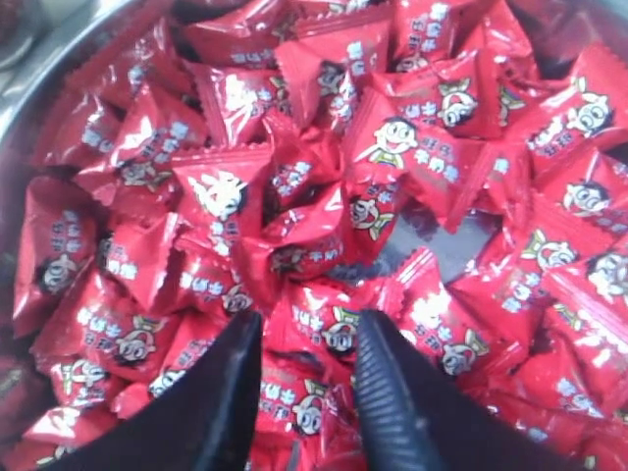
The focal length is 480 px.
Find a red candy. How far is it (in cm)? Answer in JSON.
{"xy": [60, 226], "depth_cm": 14.7}
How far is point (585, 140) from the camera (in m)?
0.141
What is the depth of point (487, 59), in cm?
14.1
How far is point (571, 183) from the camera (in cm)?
14.4
